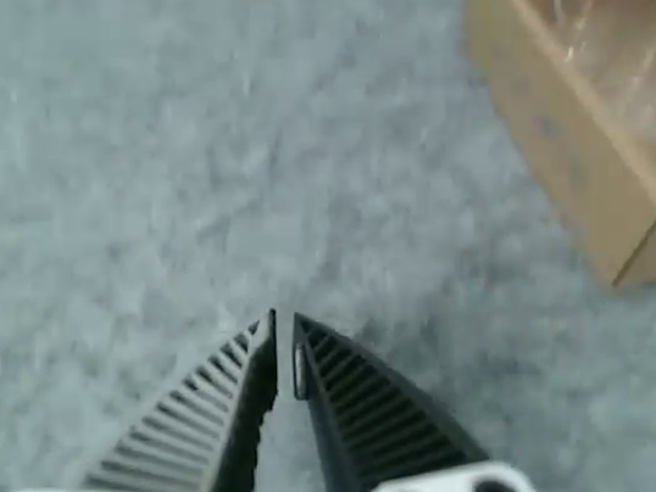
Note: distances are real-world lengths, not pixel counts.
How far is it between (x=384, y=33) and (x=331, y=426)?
234 millimetres

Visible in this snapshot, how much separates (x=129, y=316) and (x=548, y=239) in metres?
0.160

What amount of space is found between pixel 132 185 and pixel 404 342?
5.42 inches

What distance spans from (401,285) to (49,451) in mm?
132

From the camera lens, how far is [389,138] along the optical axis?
241 mm

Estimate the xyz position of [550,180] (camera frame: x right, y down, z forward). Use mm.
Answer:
(87, -26, 214)

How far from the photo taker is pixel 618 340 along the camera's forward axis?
183 millimetres

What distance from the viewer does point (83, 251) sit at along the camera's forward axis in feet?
0.745

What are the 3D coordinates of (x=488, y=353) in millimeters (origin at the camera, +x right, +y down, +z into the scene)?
(54, 36, 185)

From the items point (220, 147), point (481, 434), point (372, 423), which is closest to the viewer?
point (372, 423)

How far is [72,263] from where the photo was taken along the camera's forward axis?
0.225 meters

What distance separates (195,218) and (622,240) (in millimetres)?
159

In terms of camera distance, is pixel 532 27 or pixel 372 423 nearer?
pixel 372 423

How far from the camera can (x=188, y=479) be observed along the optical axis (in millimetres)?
80

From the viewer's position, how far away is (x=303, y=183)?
232mm

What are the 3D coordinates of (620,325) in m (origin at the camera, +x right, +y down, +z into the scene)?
(0.098, 0.027, 0.185)

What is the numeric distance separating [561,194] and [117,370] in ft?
0.579

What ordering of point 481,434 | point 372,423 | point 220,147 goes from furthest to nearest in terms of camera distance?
point 220,147, point 481,434, point 372,423

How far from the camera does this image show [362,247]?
0.696 ft

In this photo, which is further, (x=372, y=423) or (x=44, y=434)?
(x=44, y=434)

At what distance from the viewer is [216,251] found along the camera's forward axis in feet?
0.719

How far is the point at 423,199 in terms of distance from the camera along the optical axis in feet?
0.726
